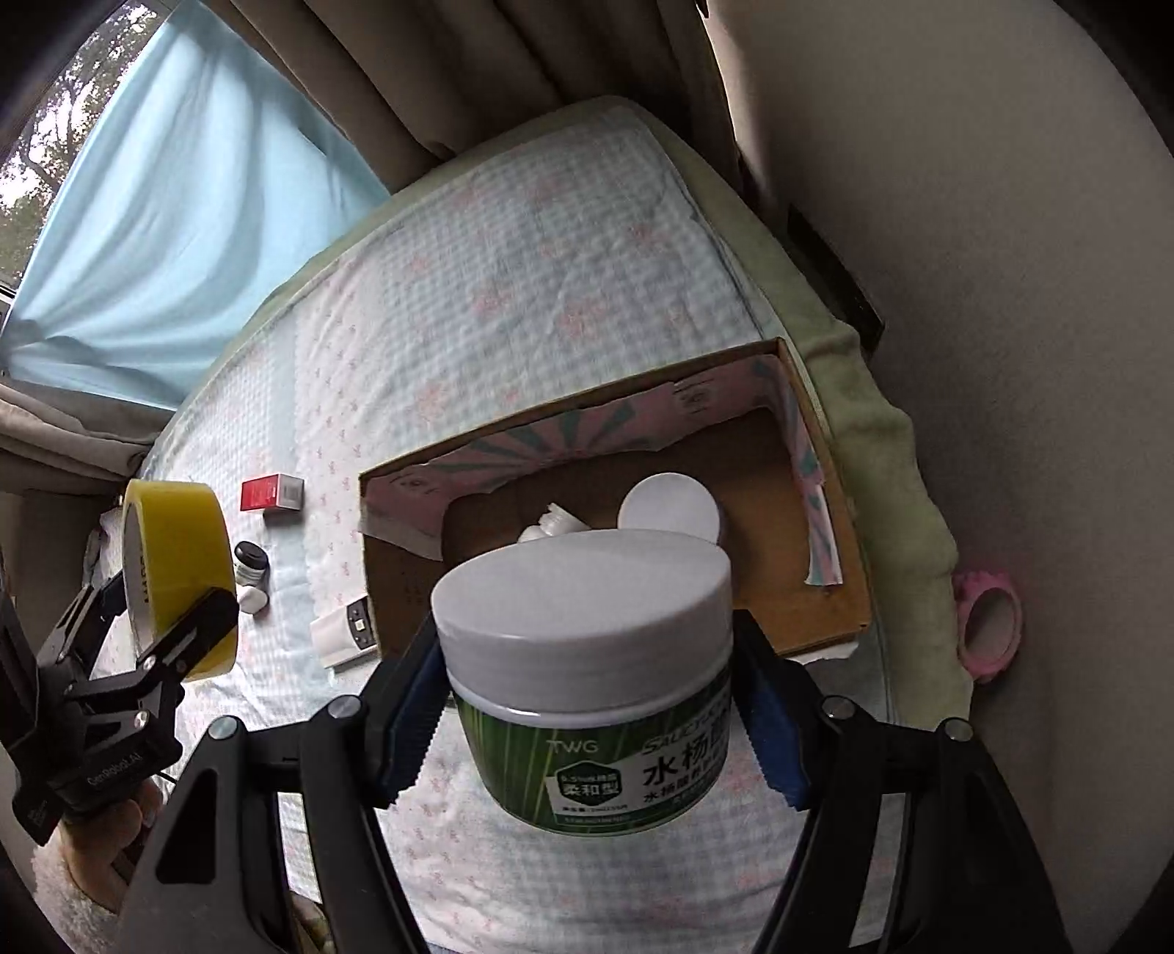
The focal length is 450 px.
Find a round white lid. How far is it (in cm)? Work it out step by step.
Location: (668, 509)
Endpoints: (625, 497), (722, 513)
Span in the image = √((722 - 625)² + (513 - 497)²) = 98 px
Real span ≈ 6.6 cm
Depth = focal length · real span / span in the image = 450 · 6.6 / 98 = 30.3 cm
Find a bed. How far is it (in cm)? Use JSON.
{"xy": [513, 279], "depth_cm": 42.4}
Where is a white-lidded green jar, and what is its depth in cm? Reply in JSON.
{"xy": [587, 674], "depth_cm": 7.2}
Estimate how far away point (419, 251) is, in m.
0.49
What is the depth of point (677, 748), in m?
0.08
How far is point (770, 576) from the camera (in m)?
0.30
